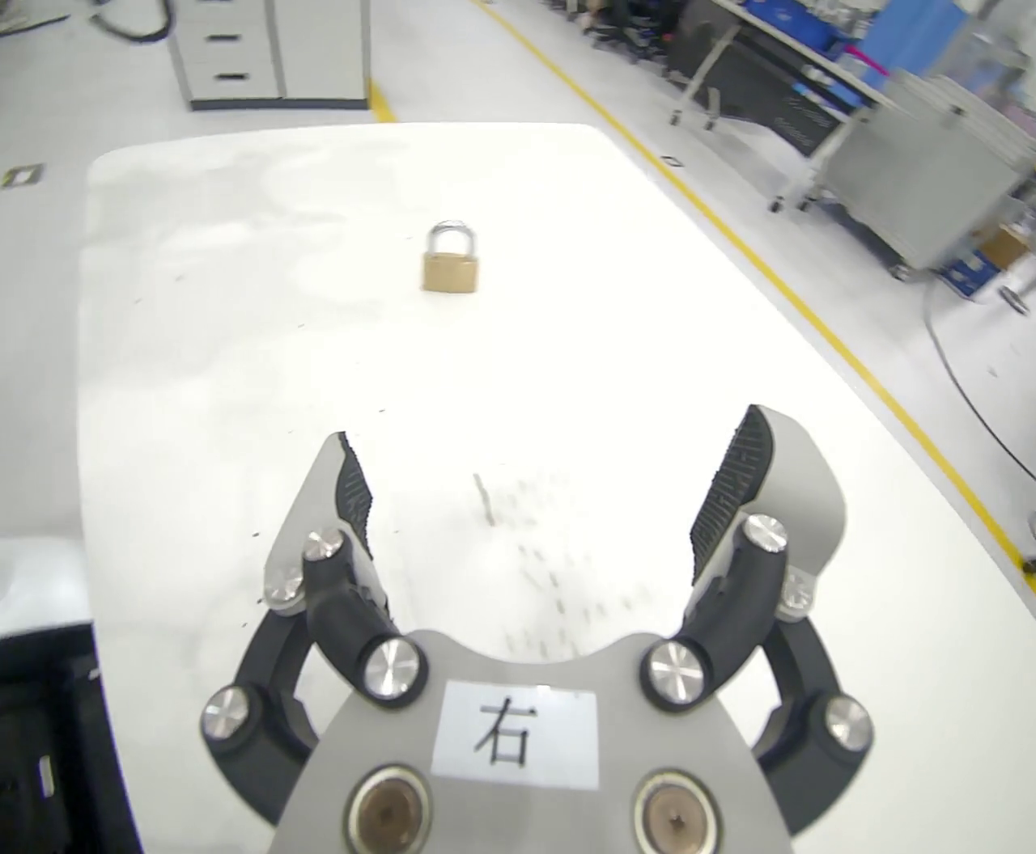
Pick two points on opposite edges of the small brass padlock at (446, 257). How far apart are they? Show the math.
Actual span ≈ 4.3 cm
Opposite edges: (422, 257), (477, 257)
Apparent span = 477 - 422 = 55 px
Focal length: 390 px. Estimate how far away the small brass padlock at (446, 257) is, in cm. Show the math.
Depth = focal length · actual span / apparent span = 390 · 4.3 / 55 = 30.5 cm
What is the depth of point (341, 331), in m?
0.281
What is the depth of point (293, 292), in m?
0.290
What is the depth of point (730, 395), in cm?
33.0
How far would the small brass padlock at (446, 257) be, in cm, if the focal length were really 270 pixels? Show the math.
Depth = focal length · actual span / apparent span = 270 · 4.3 / 55 = 21.1 cm
